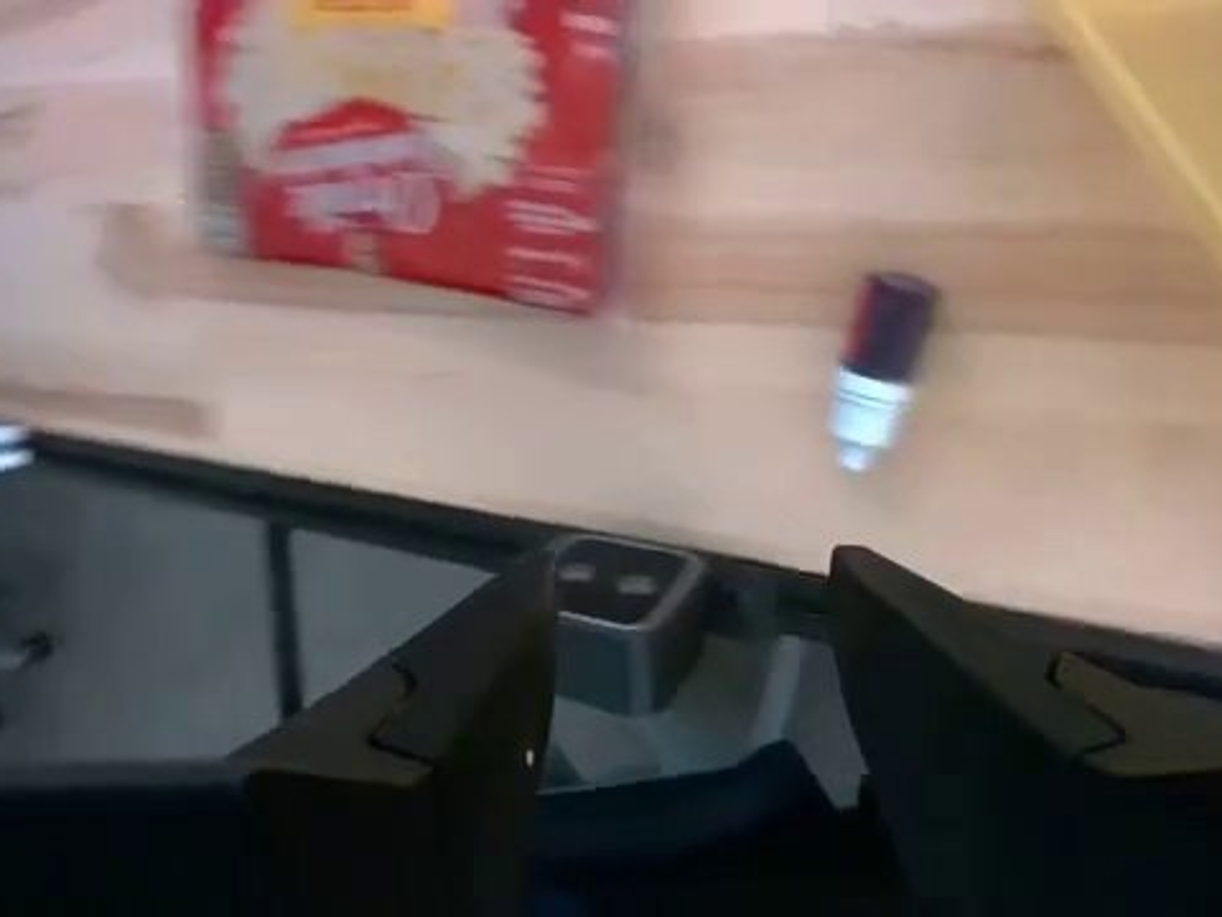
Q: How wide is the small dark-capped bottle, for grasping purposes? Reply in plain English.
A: Probably around 0.02 m.
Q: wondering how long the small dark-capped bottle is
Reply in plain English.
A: around 0.05 m
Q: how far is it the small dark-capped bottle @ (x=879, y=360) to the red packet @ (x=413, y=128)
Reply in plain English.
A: 0.14 m
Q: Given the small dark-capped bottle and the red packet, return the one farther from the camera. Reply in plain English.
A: The red packet, I'd say.
